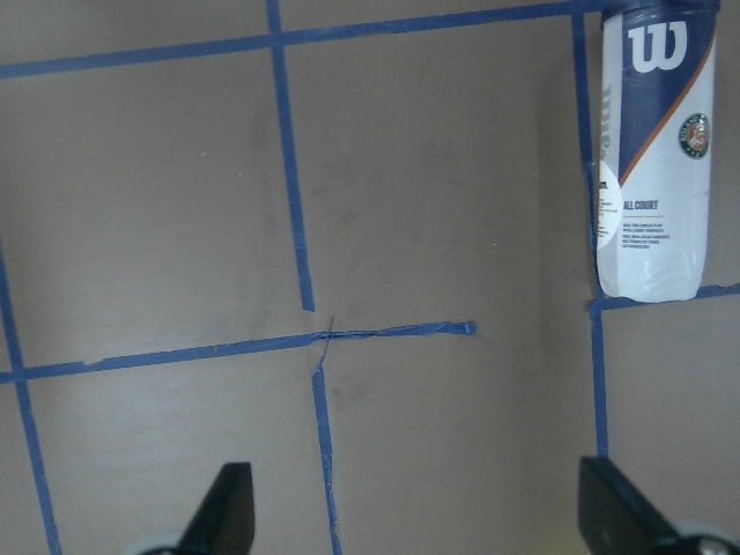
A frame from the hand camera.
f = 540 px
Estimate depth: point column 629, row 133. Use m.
Approximately 0.376m.

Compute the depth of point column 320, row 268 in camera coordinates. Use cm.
Approximately 43.9cm.

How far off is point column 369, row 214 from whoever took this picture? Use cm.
Approximately 43.5cm.

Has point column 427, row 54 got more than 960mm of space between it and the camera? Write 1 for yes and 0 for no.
0

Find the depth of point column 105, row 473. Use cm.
Approximately 45.7cm.

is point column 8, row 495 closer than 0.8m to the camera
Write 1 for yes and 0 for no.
1

